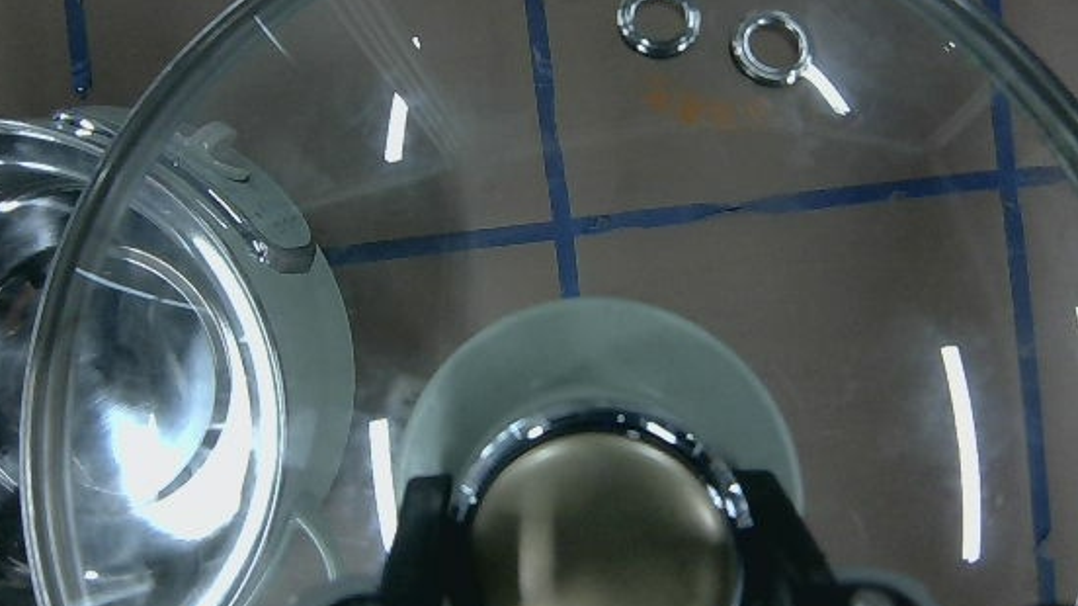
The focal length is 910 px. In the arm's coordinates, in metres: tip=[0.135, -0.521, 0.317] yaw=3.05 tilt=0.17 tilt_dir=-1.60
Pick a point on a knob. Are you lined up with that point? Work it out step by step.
Knob: at (600, 550)
Spot straight below the gripper: (588, 524)
Gap right in the picture ≈ 0.001 m
Gap up in the picture ≈ 0.004 m
Picture right, in the arm's axes = (cos(yaw), sin(yaw)) = (cos(3.05), sin(3.05)) = (-0.996, 0.091)
Picture up, in the arm's axes = (-sin(yaw), cos(yaw)) = (-0.091, -0.996)
Move = gap right * picture right + gap up * picture up = 0.001 * (-0.996, 0.091) + 0.004 * (-0.091, -0.996) = (-0.001, -0.004) m
New position = tip + move = (0.135, -0.521) + (-0.001, -0.004) = (0.134, -0.525) m
Distance to move = sqrt((-0.001)^2 + (-0.004)^2) = 0.004 m
Lined up (within 0.02 m)? 0.004 < 0.02, so yes
